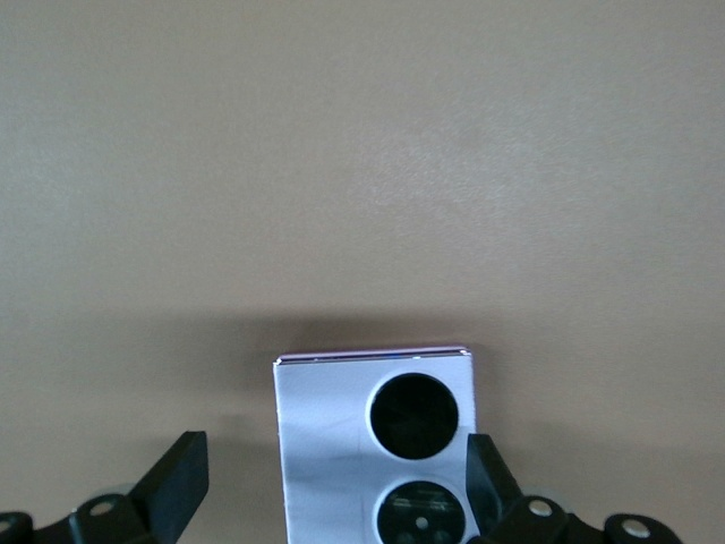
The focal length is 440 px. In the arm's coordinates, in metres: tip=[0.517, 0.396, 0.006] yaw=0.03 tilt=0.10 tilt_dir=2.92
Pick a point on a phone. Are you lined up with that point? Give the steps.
Phone: at (327, 441)
Spot straight below the gripper: (338, 443)
Offset right in the image ≈ -0.004 m
Offset up in the image ≈ 0.002 m
Image right, in the arm's axes = (cos(yaw), sin(yaw)) = (cos(0.03), sin(0.03)) = (1.000, 0.030)
Image up, in the arm's axes = (-sin(yaw), cos(yaw)) = (-0.030, 1.000)
Move = offset right × image right + offset up × image up = -0.004 × (1.000, 0.030) + 0.002 × (-0.030, 1.000) = (-0.004, 0.002) m
Target = tip + move = (0.517, 0.396) + (-0.004, 0.002) = (0.513, 0.398) m
Length of the move = √((-0.004)² + 0.002²) = 0.004 m
Lined up (within 0.02 m)? 0.004 < 0.02, so yes
